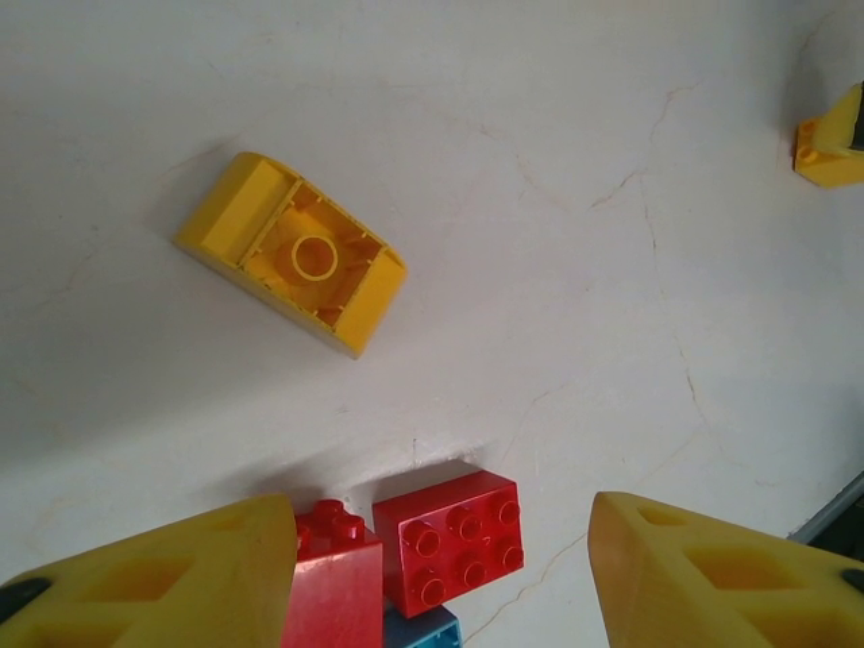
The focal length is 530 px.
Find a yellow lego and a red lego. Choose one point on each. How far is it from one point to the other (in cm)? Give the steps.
Yellow lego: pixel (265, 228), depth ≈ 13.9 cm
Red lego: pixel (451, 536), depth ≈ 17.3 cm
Offset in the image plane ≈ 10.7 cm
Depth offset = 17.3 - 13.9 = 3.4 cm
Distance = sqrt(offset in the image plane^2 + depth offset^2) = sqrt(10.7^2 + 3.4^2) = 11.2 cm
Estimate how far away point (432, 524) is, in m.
0.170
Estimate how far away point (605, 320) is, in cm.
23.8
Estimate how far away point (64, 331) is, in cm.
13.6
